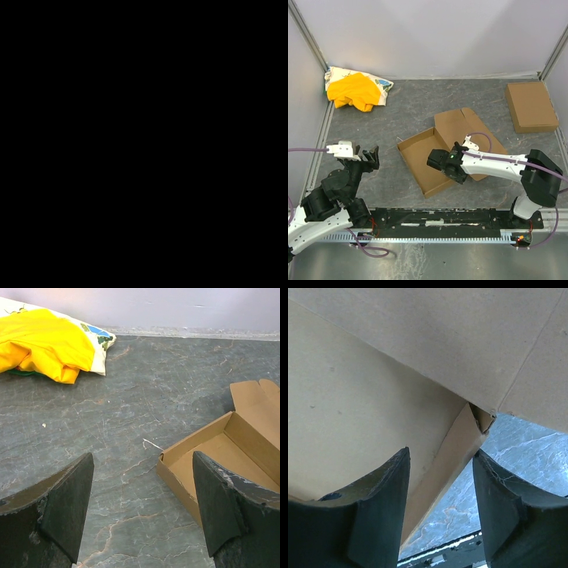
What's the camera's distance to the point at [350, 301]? Roughly 11.0cm.
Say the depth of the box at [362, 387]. Roughly 18.5cm.
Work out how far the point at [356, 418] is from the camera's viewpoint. Roughly 19.7cm.
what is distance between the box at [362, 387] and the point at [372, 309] Roughly 8.3cm.
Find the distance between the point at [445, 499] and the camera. Roughly 22.1cm.
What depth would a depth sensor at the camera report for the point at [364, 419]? Roughly 19.6cm.
